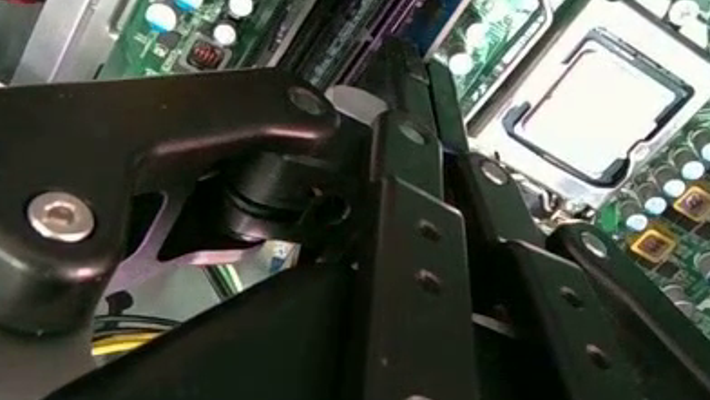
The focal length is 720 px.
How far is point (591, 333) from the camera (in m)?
0.090
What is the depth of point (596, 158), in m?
0.200
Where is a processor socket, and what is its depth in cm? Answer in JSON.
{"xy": [611, 82], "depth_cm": 18.8}
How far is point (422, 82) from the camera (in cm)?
15.2
